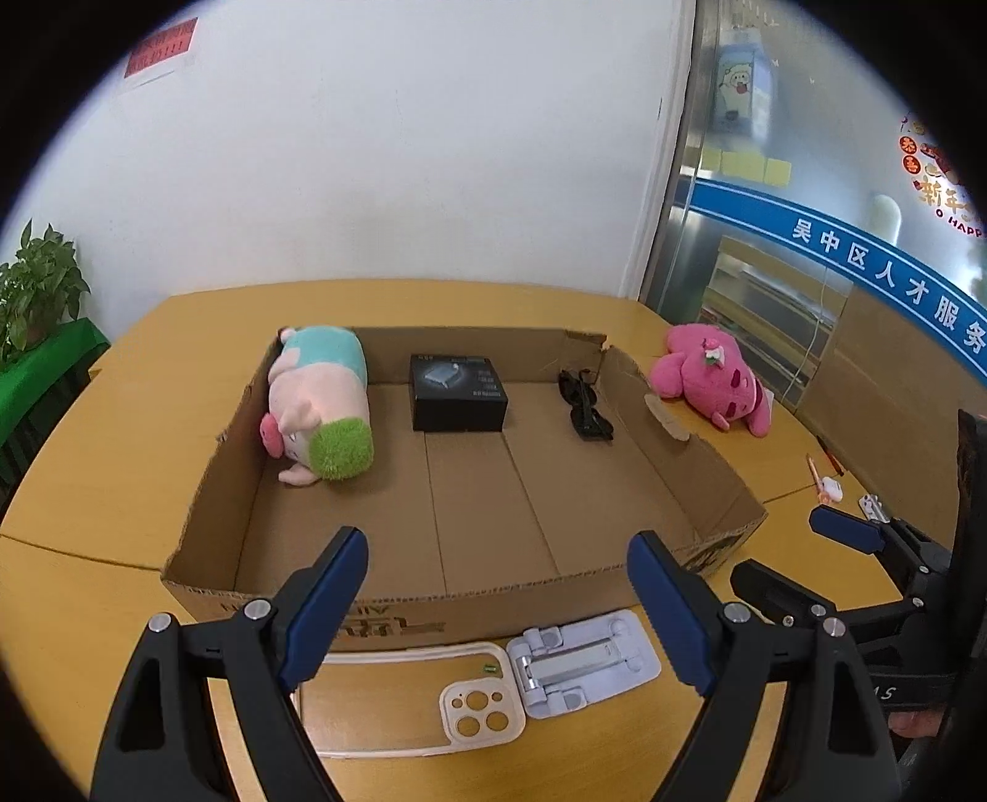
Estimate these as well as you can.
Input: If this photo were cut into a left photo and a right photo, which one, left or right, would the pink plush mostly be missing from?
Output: left
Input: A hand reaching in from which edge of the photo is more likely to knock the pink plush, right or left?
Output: right
